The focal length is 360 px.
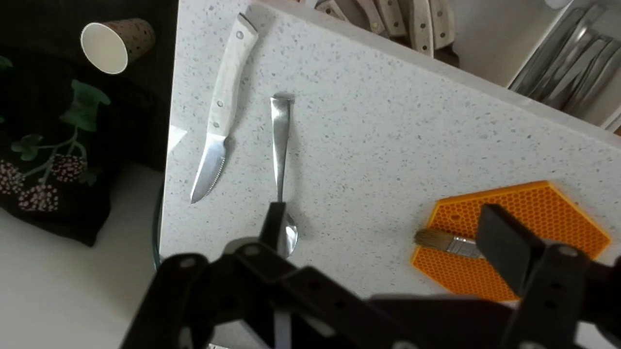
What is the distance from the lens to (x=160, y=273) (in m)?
0.101

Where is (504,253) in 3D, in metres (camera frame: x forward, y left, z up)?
(0.137, -0.074, -0.030)

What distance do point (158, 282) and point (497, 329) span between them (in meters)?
0.088

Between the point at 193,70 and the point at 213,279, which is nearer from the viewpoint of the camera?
the point at 213,279

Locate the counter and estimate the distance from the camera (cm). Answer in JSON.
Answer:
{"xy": [369, 160], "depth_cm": 34.4}

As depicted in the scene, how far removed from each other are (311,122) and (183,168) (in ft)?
0.531

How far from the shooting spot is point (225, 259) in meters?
0.117

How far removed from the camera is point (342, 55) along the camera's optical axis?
0.287 metres

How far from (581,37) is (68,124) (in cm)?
85.5

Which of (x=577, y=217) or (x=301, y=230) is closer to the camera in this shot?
(x=577, y=217)

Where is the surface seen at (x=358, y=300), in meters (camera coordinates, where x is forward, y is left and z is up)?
(0.086, -0.011, -0.030)

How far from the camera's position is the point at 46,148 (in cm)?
70.1

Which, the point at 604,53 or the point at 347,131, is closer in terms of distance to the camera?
the point at 347,131

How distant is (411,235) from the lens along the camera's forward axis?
0.396 m

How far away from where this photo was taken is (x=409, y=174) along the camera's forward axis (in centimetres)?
34.6

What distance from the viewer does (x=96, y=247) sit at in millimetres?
772

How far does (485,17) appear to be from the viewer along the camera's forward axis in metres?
0.388

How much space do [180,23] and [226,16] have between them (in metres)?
0.042
